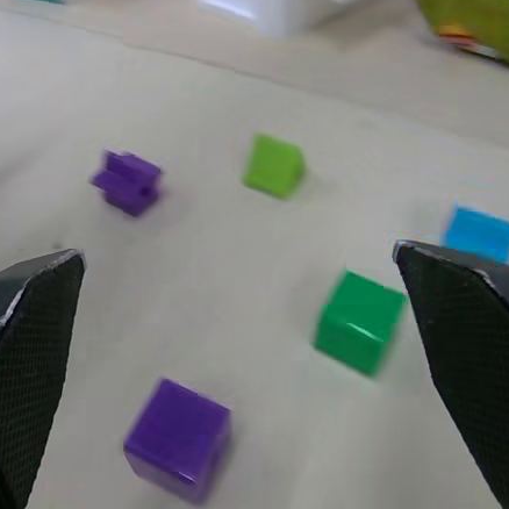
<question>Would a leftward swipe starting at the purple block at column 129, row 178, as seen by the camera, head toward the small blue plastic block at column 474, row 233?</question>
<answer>no</answer>
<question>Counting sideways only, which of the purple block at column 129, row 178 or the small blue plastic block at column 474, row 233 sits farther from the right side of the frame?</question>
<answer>the purple block</answer>
